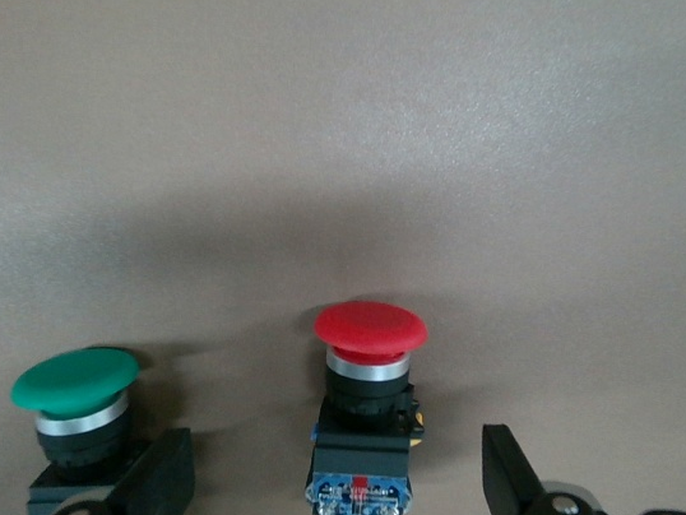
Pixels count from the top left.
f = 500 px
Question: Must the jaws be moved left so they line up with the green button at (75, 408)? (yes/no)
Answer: yes

